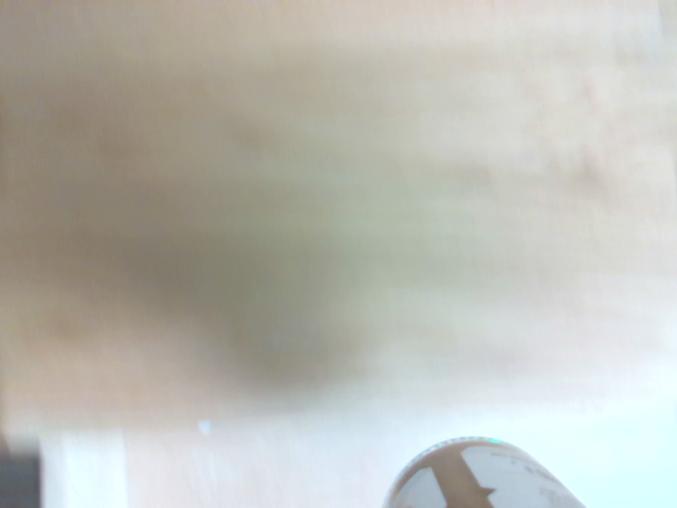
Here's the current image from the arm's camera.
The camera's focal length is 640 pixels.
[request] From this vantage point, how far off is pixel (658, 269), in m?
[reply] 0.233m
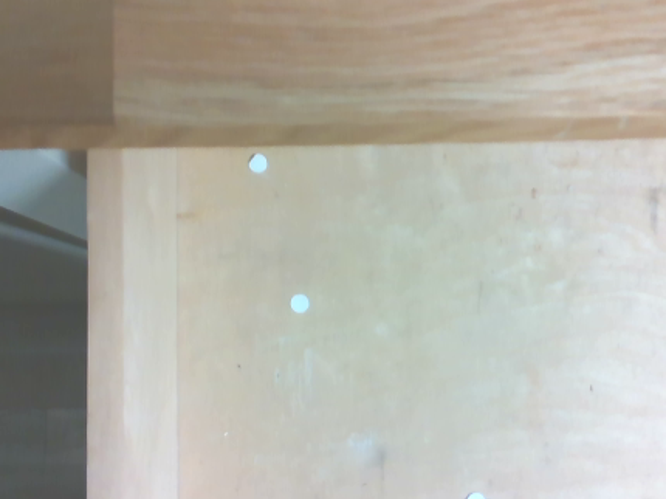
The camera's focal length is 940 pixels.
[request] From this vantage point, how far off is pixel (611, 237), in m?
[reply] 0.393m
